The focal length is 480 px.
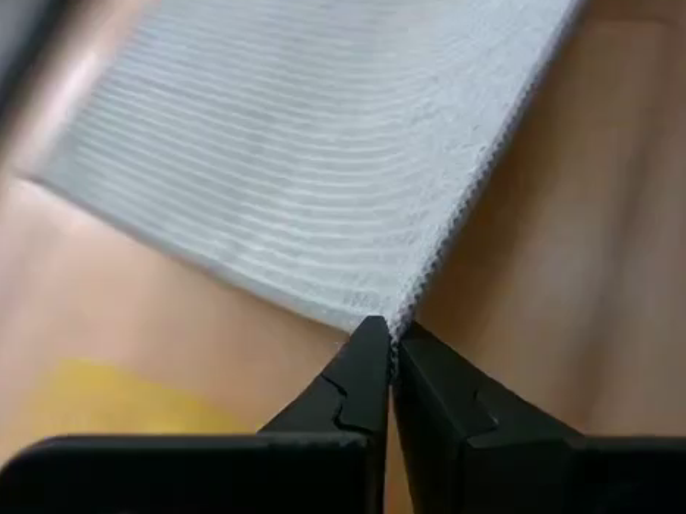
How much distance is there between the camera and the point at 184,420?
21.2 cm

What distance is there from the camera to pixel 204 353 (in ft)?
0.724

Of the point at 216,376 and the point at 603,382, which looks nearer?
the point at 603,382

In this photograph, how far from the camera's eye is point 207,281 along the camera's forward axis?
0.233 m

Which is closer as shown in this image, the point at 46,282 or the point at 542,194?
the point at 542,194

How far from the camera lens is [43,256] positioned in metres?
0.271

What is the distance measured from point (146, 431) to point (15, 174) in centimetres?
19.7

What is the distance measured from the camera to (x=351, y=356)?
3.21 inches

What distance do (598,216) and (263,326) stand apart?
0.150 metres

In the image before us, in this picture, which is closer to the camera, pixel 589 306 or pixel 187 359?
pixel 589 306

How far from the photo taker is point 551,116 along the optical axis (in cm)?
21.0

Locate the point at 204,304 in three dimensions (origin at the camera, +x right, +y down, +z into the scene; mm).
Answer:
(-66, 23, 229)

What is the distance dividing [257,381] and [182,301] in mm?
58

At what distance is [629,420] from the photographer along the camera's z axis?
0.163 metres

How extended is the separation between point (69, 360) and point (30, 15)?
10.33 inches

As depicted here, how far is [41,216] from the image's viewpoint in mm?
282

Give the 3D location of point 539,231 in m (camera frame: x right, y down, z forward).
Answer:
(0.082, -0.011, 0.195)

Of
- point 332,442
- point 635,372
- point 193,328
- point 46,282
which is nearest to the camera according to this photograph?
point 332,442

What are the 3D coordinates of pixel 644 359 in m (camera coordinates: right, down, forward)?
(0.109, 0.037, 0.168)

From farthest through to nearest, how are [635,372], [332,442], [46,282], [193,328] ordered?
[46,282] > [193,328] > [635,372] > [332,442]

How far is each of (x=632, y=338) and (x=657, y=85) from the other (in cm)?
11.1

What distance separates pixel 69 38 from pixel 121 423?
0.899 feet

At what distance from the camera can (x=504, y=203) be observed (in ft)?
0.667
